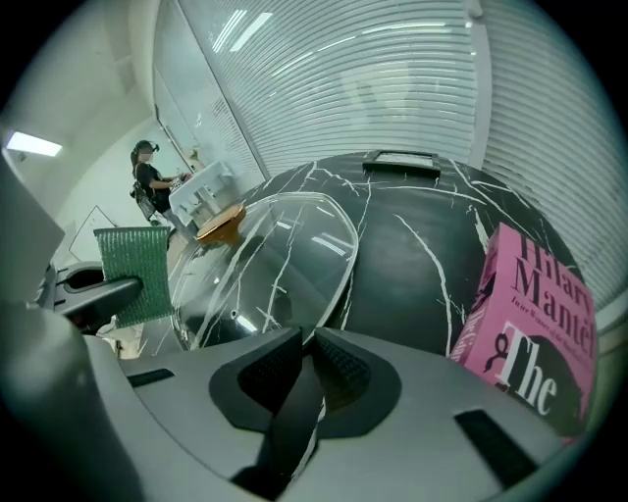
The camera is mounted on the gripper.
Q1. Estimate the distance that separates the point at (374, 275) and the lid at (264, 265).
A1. 132 millimeters.

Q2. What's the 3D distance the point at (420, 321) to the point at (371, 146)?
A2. 541 millimeters.

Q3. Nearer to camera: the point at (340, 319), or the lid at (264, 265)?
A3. The point at (340, 319).

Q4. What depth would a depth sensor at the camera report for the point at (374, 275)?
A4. 134 millimeters.

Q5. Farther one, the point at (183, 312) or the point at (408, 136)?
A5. The point at (408, 136).

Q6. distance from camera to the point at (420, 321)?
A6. 96 millimeters.

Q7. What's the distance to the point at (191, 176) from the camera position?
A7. 1220 millimeters.

